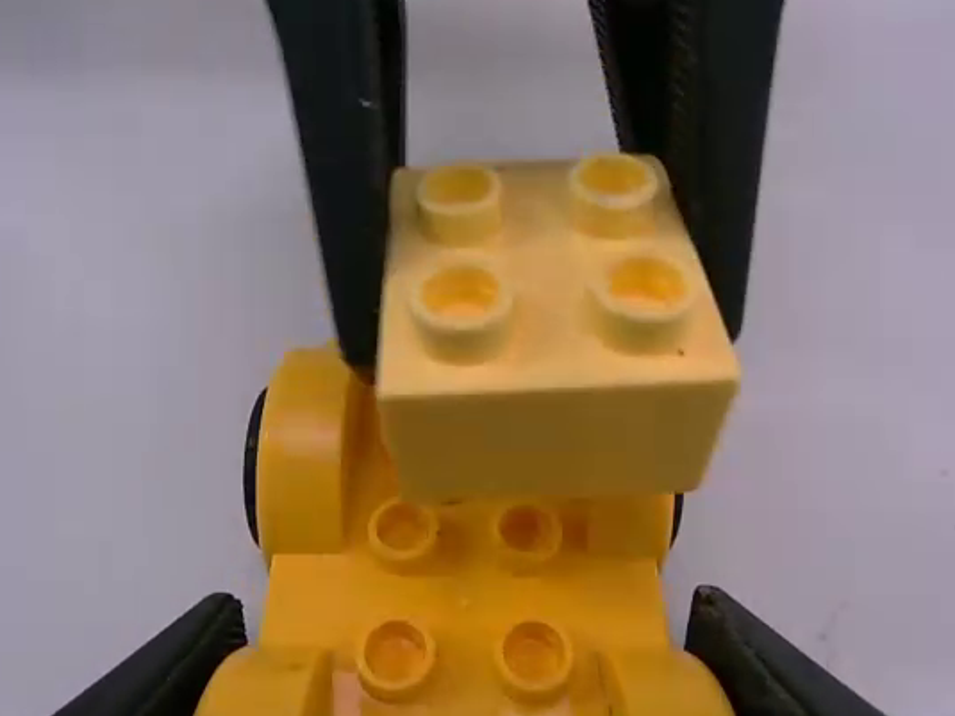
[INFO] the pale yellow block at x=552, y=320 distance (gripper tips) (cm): 5.0
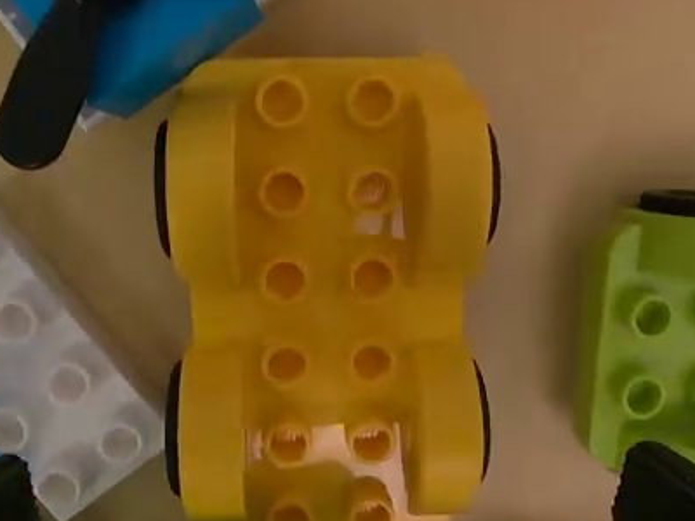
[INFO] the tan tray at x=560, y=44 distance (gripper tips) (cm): 10.8
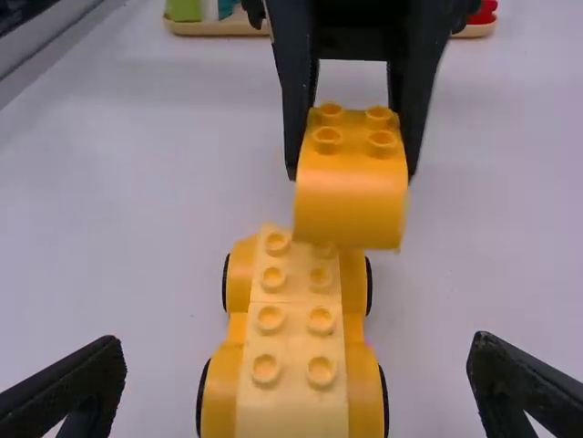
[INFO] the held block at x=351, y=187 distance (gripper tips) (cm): 4.8
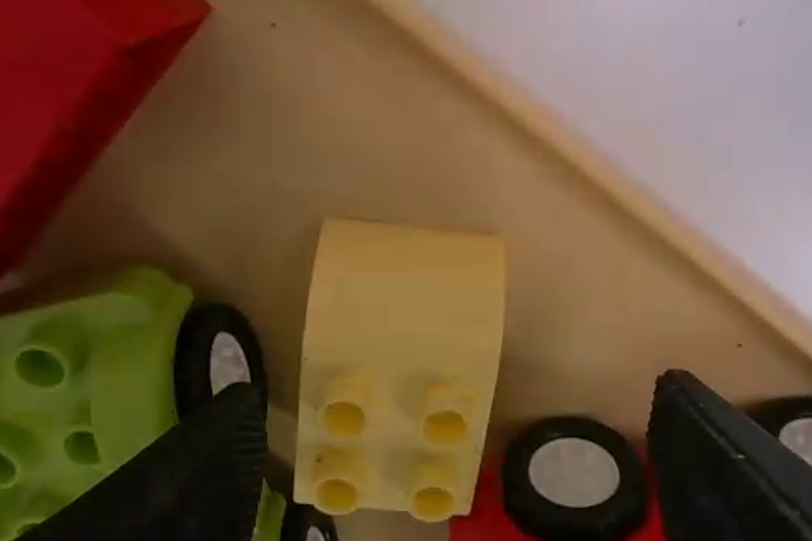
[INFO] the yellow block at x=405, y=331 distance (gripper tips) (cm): 1.6
